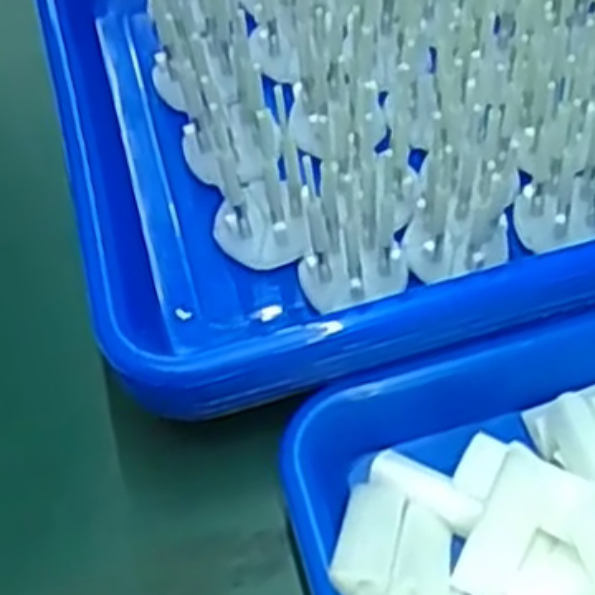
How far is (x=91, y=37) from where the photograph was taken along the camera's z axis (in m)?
0.503

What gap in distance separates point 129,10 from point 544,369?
0.873 ft

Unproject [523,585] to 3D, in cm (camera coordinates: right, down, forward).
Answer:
(7.2, 9.2, 32.1)

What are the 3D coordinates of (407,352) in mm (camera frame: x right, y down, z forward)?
(39, 20, 362)

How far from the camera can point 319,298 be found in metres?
0.376

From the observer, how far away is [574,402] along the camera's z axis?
1.119ft

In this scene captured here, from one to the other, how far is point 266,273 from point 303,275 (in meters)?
0.015

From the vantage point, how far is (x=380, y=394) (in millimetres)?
360

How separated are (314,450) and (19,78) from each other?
0.299 m

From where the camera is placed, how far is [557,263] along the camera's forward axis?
0.354m

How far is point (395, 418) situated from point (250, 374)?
56 mm

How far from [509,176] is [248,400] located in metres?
0.137

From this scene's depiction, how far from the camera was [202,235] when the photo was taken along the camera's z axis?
1.321 feet

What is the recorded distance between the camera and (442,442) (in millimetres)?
370

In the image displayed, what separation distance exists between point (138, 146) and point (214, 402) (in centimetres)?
13.4

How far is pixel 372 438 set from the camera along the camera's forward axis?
0.364 metres

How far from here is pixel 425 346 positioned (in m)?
0.361

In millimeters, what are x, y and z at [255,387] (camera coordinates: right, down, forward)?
(-14, 31, 353)
